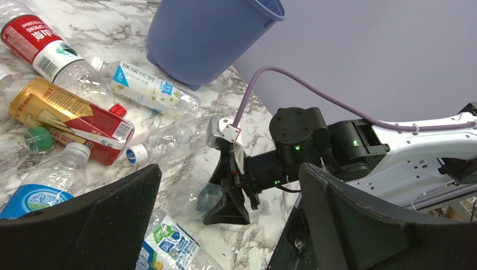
**Question:** To get the white-capped bottle at (133, 84) closer to the gripper, should someone slide it left or right in the camera image?
**Answer:** right

**Question:** In a left-right flipped copy of this image, is the gripper to the right or left of the white-capped bottle at (133, 84)?
**Answer:** left

